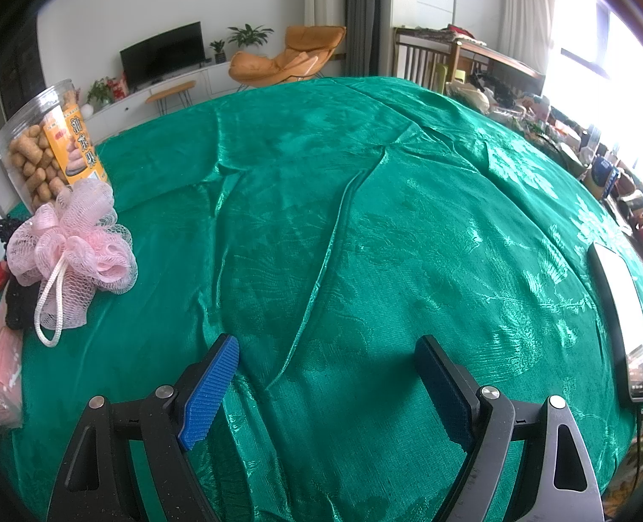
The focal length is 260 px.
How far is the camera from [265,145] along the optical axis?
0.242 m

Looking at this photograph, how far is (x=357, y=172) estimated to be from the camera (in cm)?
20.2

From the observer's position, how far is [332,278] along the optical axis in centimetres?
13.7

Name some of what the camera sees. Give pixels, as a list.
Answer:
- phone (624, 323)

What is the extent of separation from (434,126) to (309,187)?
0.204 meters

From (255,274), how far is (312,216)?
5.5 cm

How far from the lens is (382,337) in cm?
11.5

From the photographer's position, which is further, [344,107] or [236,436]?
[344,107]

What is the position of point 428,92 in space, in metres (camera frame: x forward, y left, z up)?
(0.390, -0.201, 0.321)

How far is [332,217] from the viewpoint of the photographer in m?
0.167

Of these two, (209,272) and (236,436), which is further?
(209,272)

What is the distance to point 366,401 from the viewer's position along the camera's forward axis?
97 millimetres

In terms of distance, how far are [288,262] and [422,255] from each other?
0.254ft

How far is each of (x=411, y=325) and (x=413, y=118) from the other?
288 millimetres

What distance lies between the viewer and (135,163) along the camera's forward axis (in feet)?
0.834

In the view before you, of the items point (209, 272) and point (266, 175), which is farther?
point (266, 175)

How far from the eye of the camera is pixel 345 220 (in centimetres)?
16.5

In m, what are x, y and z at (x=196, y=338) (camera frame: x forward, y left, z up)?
(0.116, 0.062, -0.038)
